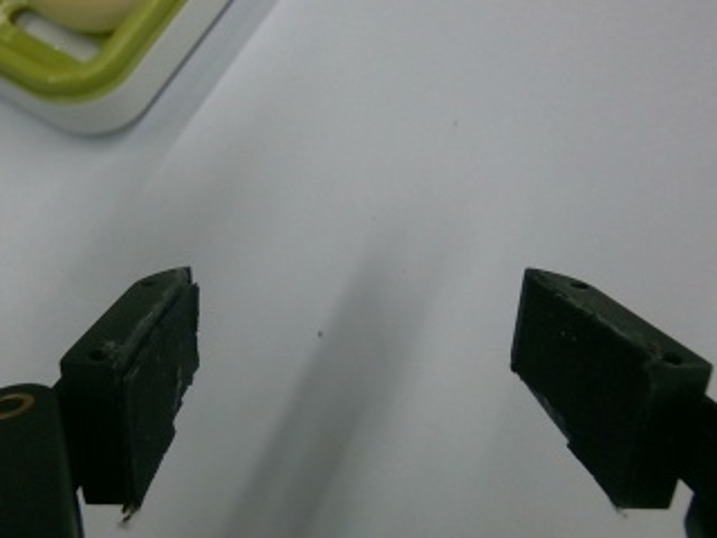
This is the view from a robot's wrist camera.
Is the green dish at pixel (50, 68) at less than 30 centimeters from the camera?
Yes.

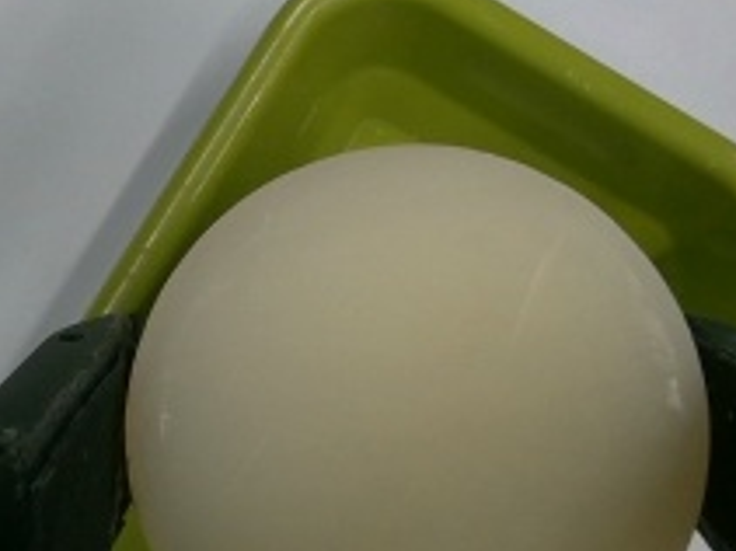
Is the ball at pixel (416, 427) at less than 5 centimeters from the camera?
No.

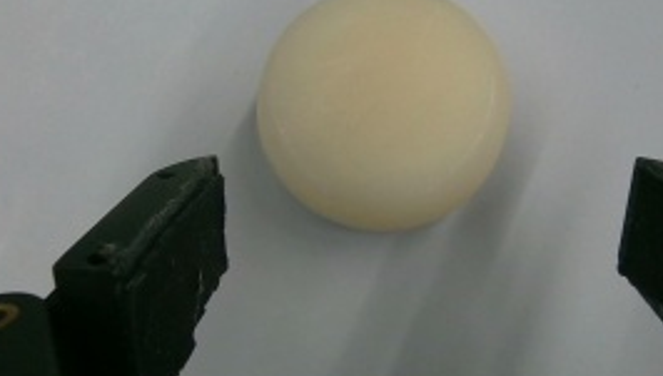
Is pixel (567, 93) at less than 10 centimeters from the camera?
No.

